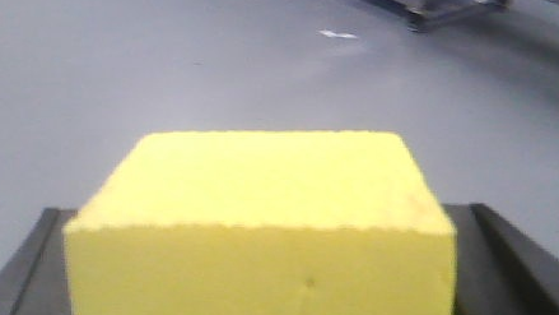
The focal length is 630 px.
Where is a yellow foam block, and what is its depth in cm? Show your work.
Position in the image: (265, 251)
Endpoints: (66, 267), (455, 267)
Span in the image = 455 - 66 = 389 px
Actual span ≈ 5.1 cm
Depth = focal length · actual span / span in the image = 630 · 5.1 / 389 = 8.3 cm
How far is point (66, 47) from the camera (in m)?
2.397
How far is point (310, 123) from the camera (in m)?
2.023
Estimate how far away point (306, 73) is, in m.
2.340
